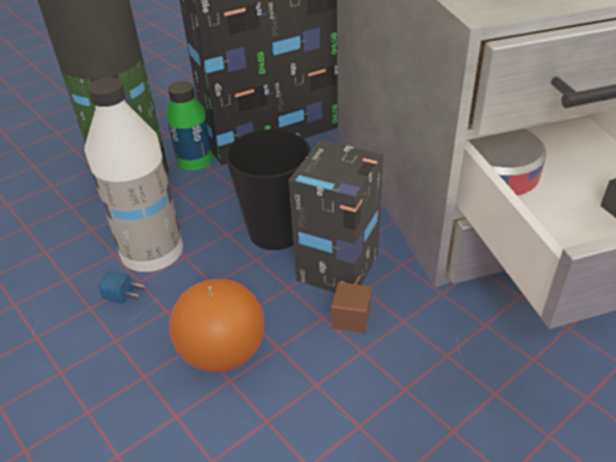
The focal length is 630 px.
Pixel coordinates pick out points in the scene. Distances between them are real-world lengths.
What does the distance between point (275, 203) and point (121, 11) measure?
24.9 centimetres

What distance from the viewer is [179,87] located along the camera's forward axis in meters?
0.761

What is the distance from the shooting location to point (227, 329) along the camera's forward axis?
53.0 centimetres

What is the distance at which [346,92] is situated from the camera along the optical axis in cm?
79.4

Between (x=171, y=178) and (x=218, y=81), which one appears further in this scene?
(x=171, y=178)

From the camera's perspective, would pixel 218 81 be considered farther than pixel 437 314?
Yes

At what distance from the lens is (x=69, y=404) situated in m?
0.557

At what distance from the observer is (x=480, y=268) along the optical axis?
62.8 centimetres

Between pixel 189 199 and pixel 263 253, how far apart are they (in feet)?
0.442

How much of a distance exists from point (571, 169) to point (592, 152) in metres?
0.042

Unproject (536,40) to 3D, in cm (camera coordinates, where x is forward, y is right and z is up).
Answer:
(47.4, 17.1, 14.2)

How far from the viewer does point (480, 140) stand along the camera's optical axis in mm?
601

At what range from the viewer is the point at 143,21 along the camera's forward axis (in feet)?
3.805

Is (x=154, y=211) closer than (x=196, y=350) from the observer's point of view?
No

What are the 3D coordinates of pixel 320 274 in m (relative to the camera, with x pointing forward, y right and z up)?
(0.635, 0.012, -0.044)

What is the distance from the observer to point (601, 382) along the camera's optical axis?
0.549 metres

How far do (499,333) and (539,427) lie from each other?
0.103 m
